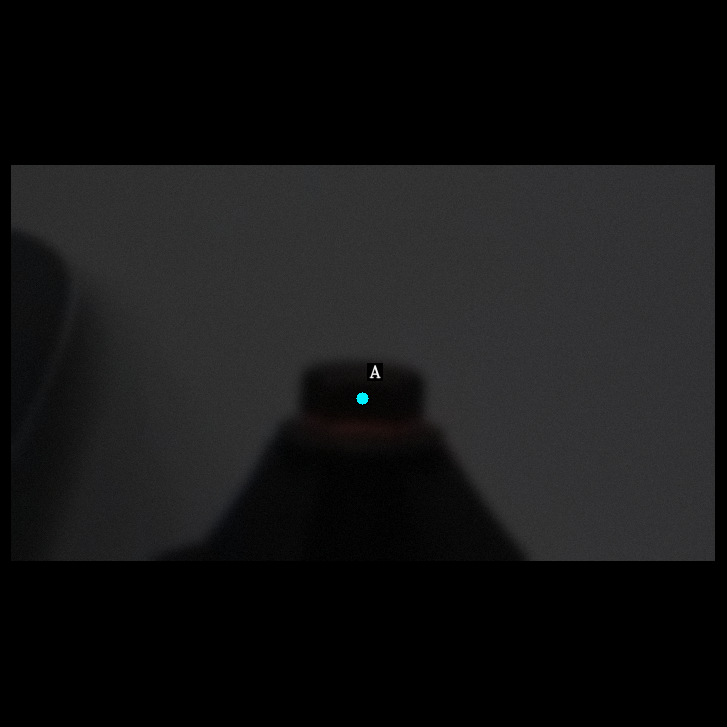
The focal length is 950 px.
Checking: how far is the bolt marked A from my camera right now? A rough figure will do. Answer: 11 centimetres.
